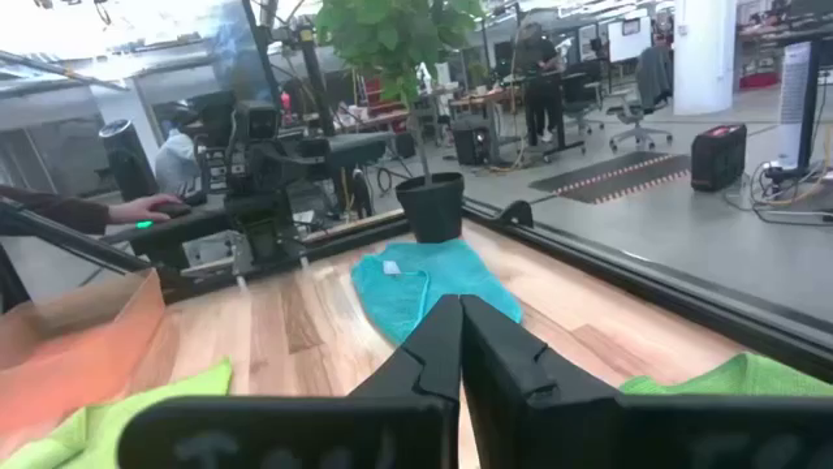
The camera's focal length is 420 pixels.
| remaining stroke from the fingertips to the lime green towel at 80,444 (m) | 0.19 |
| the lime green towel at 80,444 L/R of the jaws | left |
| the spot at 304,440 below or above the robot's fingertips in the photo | below |
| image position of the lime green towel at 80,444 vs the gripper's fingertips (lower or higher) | lower |
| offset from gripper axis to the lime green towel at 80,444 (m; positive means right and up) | (-0.32, -0.25) |
